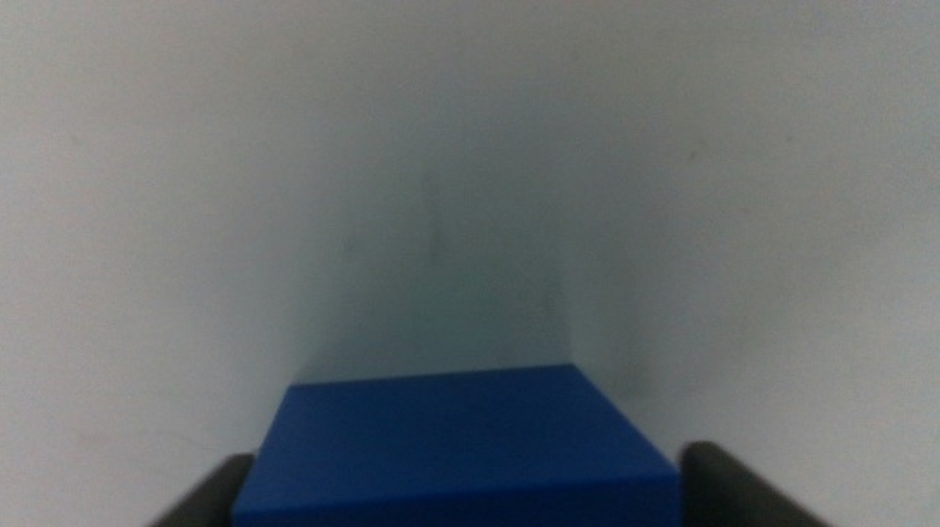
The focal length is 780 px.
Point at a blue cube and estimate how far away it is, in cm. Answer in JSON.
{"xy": [459, 495], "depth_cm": 9.5}
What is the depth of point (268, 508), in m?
0.092
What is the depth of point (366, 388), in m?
0.139
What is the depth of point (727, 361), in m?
0.151
